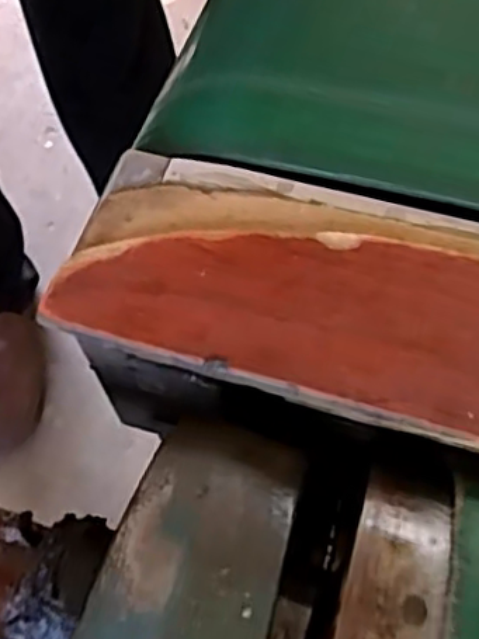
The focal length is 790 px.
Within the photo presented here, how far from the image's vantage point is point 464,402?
14.1cm

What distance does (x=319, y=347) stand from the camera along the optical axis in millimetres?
146

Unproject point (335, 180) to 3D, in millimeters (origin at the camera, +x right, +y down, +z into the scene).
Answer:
(20, -30, 168)

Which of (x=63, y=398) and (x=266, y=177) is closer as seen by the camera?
(x=266, y=177)

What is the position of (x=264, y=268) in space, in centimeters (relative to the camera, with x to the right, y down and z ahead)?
(0.5, -1.0, 15.4)

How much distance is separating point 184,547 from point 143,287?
0.048 m

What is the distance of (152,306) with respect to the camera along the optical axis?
0.498 ft

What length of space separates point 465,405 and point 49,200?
3.814ft

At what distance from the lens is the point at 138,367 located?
0.182 meters

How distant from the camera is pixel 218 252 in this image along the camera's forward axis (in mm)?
156

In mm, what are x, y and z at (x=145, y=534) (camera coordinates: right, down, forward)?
(-14, 32, 131)

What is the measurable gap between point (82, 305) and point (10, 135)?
4.061 ft

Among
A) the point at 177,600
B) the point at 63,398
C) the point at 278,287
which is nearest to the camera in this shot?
the point at 177,600

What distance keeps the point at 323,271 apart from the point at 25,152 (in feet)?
3.967

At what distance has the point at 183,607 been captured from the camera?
0.411 feet

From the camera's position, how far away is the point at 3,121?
131.7 centimetres

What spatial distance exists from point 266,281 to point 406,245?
0.094ft

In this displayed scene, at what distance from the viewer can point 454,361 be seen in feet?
0.468

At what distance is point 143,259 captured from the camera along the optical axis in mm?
157

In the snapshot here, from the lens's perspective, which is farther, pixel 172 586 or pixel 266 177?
pixel 266 177

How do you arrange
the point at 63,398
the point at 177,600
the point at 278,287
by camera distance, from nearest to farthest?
1. the point at 177,600
2. the point at 278,287
3. the point at 63,398

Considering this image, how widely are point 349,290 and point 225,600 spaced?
0.186 ft
